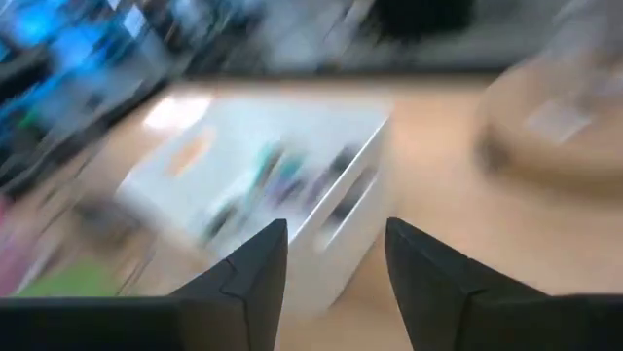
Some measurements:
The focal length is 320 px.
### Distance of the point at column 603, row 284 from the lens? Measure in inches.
~6.7 inches

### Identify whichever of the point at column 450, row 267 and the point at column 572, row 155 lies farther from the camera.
The point at column 572, row 155

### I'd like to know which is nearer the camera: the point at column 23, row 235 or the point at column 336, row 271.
The point at column 336, row 271

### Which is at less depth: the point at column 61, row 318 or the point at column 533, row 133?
The point at column 61, row 318

